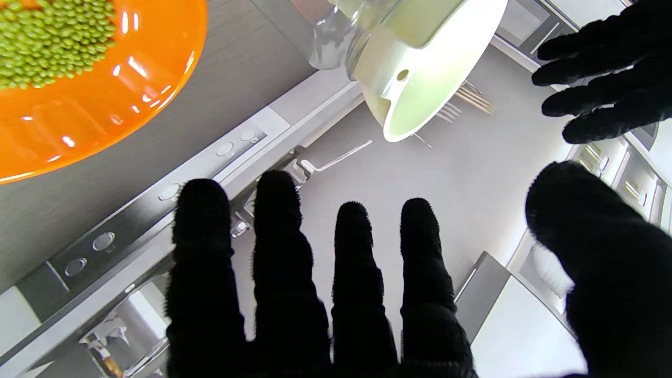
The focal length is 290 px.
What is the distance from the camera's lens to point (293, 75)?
49.7cm

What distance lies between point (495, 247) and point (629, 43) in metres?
0.361

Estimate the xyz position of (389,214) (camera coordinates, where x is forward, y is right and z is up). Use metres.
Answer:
(0.477, 0.078, -0.048)

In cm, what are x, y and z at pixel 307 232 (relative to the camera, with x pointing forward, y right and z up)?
(44.3, -5.4, -7.1)

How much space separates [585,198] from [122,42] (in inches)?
10.30

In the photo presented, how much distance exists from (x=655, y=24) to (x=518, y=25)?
0.658 meters

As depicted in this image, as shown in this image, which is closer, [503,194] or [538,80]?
[538,80]

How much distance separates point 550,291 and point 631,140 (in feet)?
1.606

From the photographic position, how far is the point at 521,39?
701 mm

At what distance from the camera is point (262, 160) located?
0.470 metres

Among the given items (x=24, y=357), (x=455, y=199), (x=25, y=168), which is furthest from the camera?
(x=455, y=199)

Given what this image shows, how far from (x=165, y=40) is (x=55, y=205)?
247mm

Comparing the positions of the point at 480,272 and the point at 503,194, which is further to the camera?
the point at 503,194

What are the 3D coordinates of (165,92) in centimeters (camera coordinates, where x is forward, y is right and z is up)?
(20.7, -12.9, 6.8)

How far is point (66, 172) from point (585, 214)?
1.275 ft

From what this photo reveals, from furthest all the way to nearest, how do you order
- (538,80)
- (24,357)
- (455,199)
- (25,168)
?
(455,199)
(24,357)
(538,80)
(25,168)

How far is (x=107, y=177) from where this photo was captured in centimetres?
33.2

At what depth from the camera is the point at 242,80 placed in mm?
386

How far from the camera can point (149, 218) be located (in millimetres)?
407

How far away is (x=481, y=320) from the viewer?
43.4 cm

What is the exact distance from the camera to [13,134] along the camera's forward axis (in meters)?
0.171

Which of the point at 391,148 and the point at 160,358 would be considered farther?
the point at 391,148

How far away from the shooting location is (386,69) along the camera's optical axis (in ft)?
0.574
